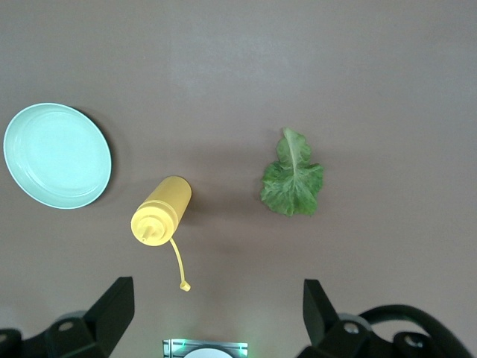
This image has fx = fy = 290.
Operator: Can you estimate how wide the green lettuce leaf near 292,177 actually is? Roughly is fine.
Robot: ~0.11 m
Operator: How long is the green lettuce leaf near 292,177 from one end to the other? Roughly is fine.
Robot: ~0.15 m
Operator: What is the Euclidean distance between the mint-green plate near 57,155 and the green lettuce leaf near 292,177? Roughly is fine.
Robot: ~0.45 m
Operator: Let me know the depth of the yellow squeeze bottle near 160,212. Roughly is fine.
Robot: ~0.40 m
